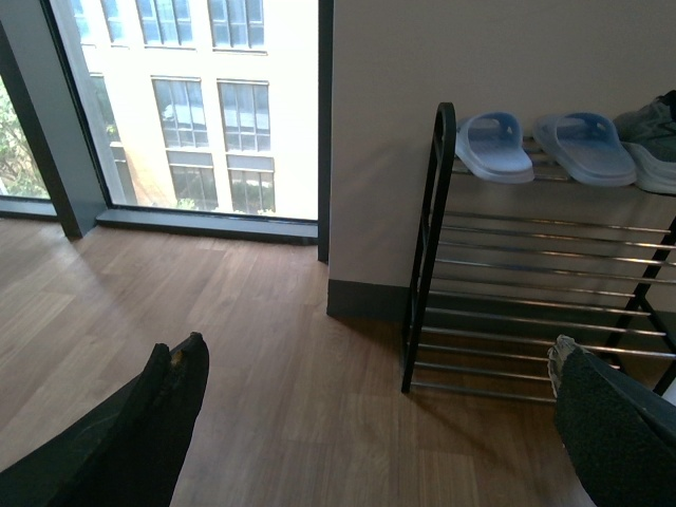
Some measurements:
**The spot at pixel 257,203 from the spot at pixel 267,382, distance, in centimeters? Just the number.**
73.3

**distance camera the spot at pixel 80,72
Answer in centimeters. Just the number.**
124.1

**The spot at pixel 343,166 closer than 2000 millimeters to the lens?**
yes

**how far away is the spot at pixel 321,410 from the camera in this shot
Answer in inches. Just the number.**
30.8

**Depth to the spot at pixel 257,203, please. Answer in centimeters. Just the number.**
141.2

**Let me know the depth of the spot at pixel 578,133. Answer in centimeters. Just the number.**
62.6

